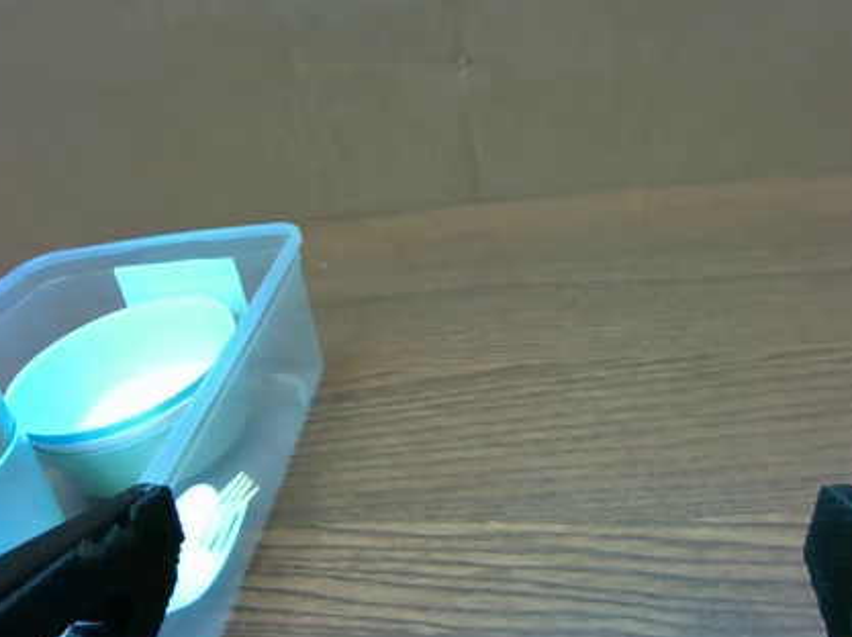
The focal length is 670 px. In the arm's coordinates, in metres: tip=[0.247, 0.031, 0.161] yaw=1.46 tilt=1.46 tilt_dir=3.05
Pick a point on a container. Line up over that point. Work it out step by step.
Container: pixel (278, 358)
Spot straight below the gripper: below the image
Error right in the image ≈ -0.129 m
Error up in the image ≈ 0.213 m
Image right, in the arm's axes = (cos(yaw), sin(yaw)) = (cos(1.46), sin(1.46)) = (0.111, 0.994)
Image up, in the arm's axes = (-sin(yaw), cos(yaw)) = (-0.994, 0.111)
Move = error right * image right + error up * image up = -0.129 * (0.111, 0.994) + 0.213 * (-0.994, 0.111) = (-0.226, -0.105) m
New position = tip + move = (0.247, 0.031) + (-0.226, -0.105) = (0.021, -0.074) m
Length of the move = sqrt((-0.226)^2 + (-0.105)^2) = 0.249 m
Lined up to begin with (within 0.02 m)? 0.249 >= 0.02, so no
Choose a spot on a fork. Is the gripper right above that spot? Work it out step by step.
Fork: pixel (221, 507)
Spot straight below the gripper: below the image
Error right in the image ≈ -0.132 m
Error up in the image ≈ 0.124 m
Image right, in the arm's axes = (cos(yaw), sin(yaw)) = (cos(1.46), sin(1.46)) = (0.111, 0.994)
Image up, in the arm's axes = (-sin(yaw), cos(yaw)) = (-0.994, 0.111)
Move = error right * image right + error up * image up = -0.132 * (0.111, 0.994) + 0.124 * (-0.994, 0.111) = (-0.138, -0.117) m
New position = tip + move = (0.247, 0.031) + (-0.138, -0.117) = (0.109, -0.086) m
Length of the move = sqrt((-0.138)^2 + (-0.117)^2) = 0.181 m
Lined up (within 0.02 m)? 0.181 >= 0.02, so no
